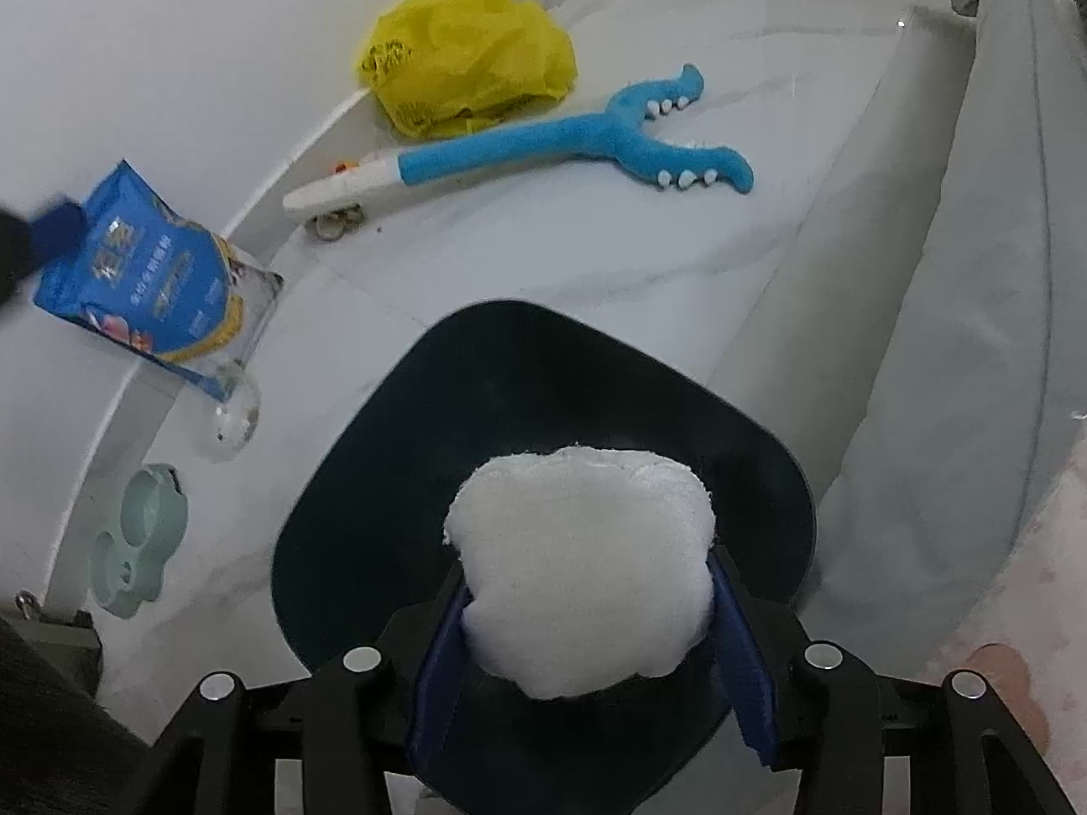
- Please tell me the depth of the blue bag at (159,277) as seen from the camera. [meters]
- Depth: 0.474 meters.
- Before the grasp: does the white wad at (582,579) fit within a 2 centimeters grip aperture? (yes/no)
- No
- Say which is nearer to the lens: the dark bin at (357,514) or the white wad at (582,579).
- The white wad, by the look of it.
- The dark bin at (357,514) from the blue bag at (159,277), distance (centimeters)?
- ~53.1 centimeters
